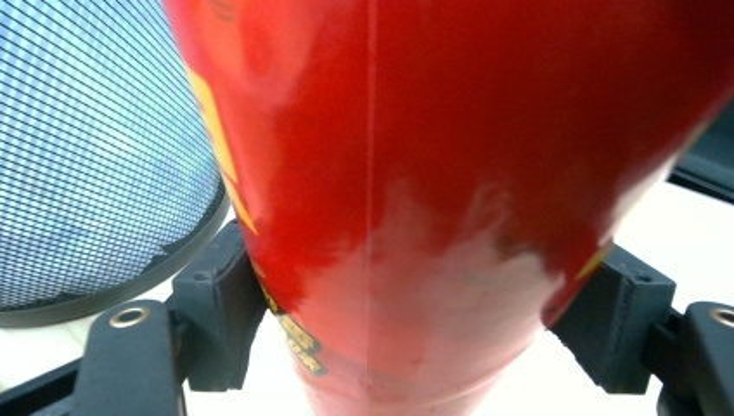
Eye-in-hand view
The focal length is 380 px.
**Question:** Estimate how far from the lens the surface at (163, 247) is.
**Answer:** 22.4 cm.

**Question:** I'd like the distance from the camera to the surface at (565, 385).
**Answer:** 19.5 cm.

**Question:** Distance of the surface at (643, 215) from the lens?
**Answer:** 28.9 cm.

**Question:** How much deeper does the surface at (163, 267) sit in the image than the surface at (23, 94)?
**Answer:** 9.4 cm.

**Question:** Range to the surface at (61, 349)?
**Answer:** 20.2 cm.

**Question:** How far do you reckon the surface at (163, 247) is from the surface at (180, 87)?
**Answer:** 9.5 cm.

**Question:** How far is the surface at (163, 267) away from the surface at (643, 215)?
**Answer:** 34.5 cm.

